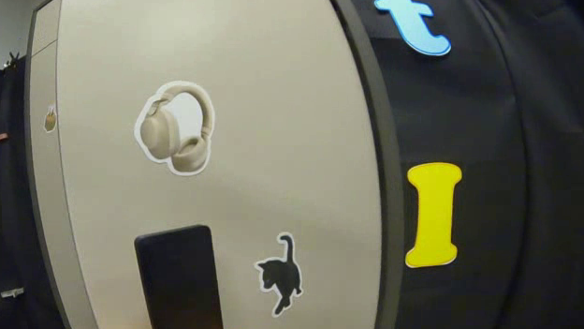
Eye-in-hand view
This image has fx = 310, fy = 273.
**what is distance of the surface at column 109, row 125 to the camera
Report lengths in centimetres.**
11.1 cm

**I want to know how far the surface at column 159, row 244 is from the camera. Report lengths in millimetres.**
82 mm

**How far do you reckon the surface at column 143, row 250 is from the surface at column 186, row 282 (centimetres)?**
2.0 cm

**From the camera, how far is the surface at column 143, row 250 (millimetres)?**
78 mm

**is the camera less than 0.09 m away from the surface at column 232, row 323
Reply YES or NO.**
NO

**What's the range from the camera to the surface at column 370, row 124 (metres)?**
0.156 m

